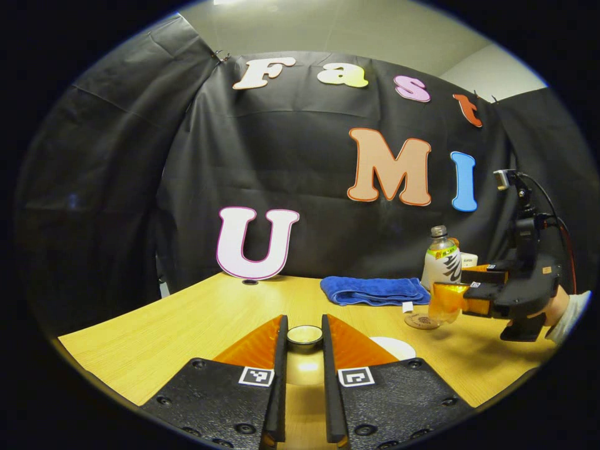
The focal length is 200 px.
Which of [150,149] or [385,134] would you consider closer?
[150,149]

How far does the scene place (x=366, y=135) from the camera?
2.201 ft

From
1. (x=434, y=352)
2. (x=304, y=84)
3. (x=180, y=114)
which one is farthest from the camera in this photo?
(x=304, y=84)

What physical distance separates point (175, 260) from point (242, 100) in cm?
84.3

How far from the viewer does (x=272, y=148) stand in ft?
2.39

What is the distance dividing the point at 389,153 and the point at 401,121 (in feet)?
0.68

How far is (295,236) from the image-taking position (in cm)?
72.1

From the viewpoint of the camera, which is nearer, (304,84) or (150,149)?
(150,149)

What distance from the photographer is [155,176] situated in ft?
1.86

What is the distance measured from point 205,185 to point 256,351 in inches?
29.43

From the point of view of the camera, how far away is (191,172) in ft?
2.15

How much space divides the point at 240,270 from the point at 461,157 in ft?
3.43

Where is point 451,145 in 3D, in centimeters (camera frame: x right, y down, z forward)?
(66.3, -40.2, 62.9)

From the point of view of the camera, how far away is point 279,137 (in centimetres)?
72.3

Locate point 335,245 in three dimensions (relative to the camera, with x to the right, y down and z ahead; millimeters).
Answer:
(126, 82, 702)

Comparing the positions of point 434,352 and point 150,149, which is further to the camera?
point 150,149

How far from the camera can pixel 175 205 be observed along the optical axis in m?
0.62

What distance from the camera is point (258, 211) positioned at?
736mm

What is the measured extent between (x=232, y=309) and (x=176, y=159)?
0.63 metres

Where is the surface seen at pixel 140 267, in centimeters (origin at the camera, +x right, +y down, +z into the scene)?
(-57.0, 16.9, 53.4)

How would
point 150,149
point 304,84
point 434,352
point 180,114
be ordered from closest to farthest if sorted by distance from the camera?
point 434,352 < point 150,149 < point 180,114 < point 304,84

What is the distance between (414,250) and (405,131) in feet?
1.82

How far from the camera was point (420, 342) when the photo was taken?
0.809 feet
